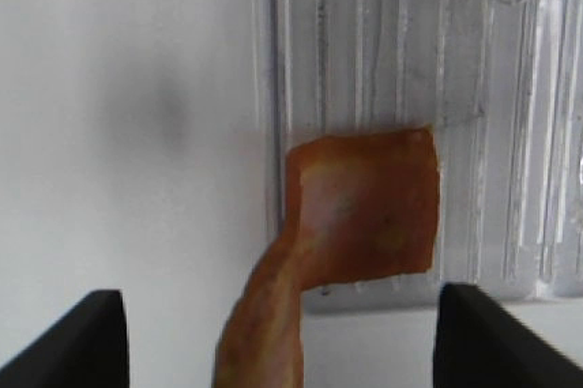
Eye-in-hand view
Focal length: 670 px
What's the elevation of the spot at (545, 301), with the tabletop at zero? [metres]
0.000 metres.
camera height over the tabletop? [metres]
0.177 metres.
